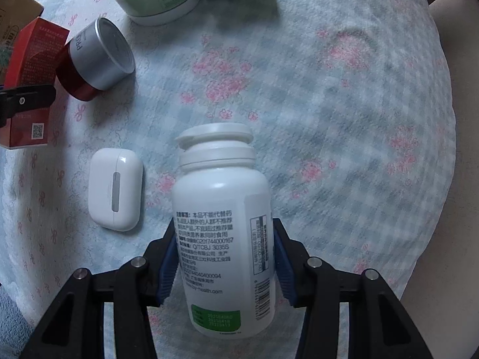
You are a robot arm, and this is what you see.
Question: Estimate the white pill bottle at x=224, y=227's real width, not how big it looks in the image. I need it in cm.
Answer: Maybe 4.6 cm.

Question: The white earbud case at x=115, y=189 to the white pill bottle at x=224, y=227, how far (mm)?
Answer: Approximately 87 mm.

